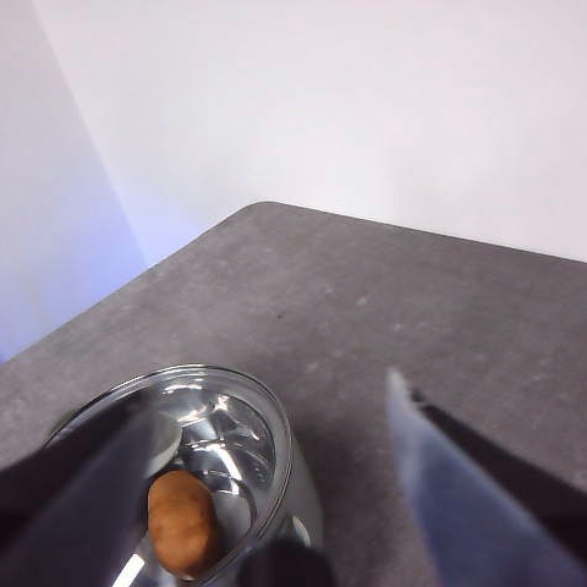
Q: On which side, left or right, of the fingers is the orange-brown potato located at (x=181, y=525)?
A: Looks like left.
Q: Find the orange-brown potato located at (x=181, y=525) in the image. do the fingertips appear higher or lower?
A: The fingertips are higher in the image.
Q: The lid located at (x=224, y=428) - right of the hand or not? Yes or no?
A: No
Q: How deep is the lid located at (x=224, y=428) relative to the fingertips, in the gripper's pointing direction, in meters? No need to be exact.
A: 0.34 m from the fingertips.
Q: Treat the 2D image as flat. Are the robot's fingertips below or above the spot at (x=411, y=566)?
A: In the 2D image, the robot's fingertips are above the spot at (x=411, y=566).
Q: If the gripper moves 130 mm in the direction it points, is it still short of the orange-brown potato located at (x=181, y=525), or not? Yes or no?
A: Yes
